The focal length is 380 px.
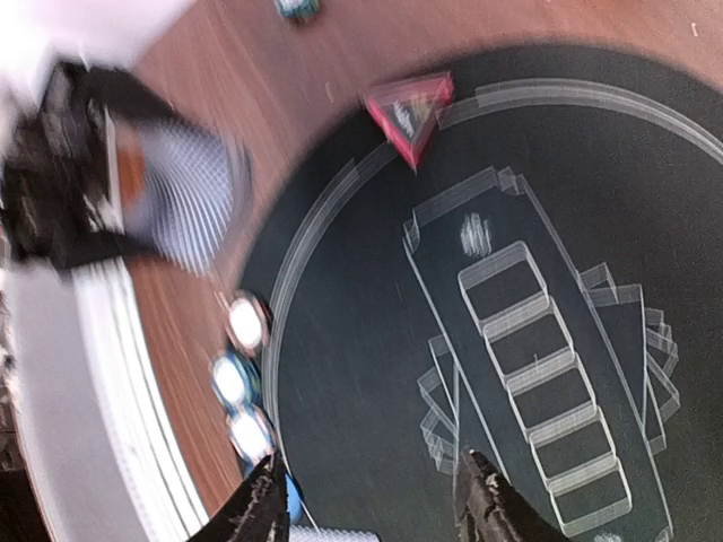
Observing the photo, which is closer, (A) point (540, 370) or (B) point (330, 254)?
(A) point (540, 370)

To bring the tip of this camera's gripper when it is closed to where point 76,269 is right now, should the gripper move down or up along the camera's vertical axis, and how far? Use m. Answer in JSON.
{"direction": "up", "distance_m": 0.054}

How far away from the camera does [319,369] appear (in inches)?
10.11

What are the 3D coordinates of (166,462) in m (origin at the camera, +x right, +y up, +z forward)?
(-0.199, -0.193, 0.311)

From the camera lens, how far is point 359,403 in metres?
0.241

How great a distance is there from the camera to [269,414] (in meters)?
0.267

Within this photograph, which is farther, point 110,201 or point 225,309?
point 110,201

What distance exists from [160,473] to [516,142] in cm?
43.0

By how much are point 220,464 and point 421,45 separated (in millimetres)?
384

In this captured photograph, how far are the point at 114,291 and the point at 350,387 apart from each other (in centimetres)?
31.7

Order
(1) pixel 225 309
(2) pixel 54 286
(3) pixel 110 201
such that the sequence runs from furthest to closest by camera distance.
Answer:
(2) pixel 54 286 → (3) pixel 110 201 → (1) pixel 225 309

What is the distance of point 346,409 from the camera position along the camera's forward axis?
244 mm

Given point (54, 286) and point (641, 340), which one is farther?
point (54, 286)

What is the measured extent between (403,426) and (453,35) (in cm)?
28.6

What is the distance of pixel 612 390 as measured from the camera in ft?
0.593

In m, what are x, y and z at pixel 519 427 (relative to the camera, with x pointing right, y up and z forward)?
(0.089, -0.093, 0.200)

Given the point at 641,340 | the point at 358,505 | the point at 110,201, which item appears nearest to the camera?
the point at 641,340

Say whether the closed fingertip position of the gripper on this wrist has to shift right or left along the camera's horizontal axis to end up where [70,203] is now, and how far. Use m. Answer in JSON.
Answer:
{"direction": "left", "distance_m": 0.135}

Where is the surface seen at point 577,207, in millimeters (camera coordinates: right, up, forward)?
(126, 36, 205)

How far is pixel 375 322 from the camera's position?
0.245m

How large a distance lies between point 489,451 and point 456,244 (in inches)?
5.05

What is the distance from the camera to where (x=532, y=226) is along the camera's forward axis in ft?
0.704

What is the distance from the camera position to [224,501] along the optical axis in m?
0.277

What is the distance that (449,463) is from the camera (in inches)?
8.34

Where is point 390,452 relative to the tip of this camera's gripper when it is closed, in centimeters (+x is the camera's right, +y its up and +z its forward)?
(1.3, -6.4, 13.5)

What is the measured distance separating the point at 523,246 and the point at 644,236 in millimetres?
77

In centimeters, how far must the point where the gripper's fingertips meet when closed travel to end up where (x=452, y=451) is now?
14.3
